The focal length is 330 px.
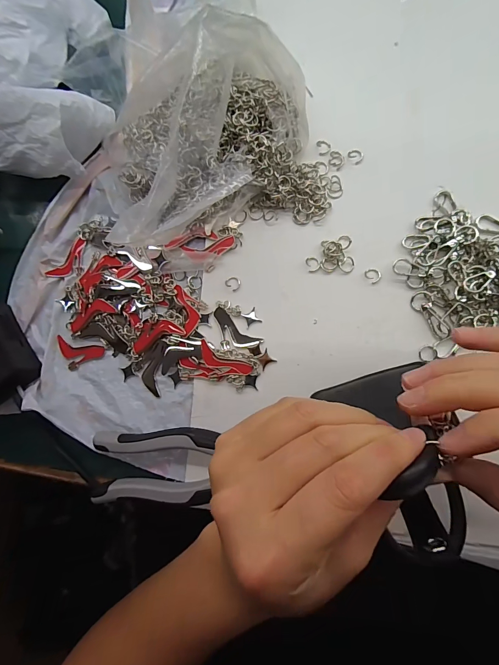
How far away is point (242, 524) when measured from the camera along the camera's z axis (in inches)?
4.85

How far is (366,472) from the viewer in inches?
4.64

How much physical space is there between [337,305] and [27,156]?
0.925 feet

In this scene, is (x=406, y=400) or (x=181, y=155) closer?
(x=406, y=400)

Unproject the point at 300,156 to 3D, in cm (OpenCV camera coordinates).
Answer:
(4.4, -15.1, 28.3)

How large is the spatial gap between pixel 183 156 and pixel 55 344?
0.20m

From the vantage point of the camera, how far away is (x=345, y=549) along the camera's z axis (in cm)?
13.4

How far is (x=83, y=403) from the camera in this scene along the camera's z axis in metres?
0.28

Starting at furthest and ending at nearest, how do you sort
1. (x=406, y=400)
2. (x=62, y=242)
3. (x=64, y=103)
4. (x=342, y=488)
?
(x=62, y=242) → (x=64, y=103) → (x=406, y=400) → (x=342, y=488)

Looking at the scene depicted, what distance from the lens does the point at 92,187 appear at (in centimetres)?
30.0

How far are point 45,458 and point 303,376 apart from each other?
0.752 ft

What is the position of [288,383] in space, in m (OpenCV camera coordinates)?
(0.031, 0.041, 0.265)

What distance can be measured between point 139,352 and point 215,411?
8.2 centimetres

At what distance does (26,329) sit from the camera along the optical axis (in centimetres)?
29.7

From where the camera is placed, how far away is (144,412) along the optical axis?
0.909ft

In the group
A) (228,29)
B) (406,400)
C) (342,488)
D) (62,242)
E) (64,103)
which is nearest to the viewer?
(342,488)

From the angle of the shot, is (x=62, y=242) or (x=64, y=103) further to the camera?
(x=62, y=242)

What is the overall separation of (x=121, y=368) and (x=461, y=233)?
0.29 meters

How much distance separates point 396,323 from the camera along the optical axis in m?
0.26

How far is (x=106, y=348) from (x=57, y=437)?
3.24 inches

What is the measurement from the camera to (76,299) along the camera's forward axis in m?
0.29

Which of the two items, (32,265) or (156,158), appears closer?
(156,158)

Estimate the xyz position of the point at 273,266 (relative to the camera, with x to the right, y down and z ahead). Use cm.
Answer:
(2.1, -5.6, 27.9)
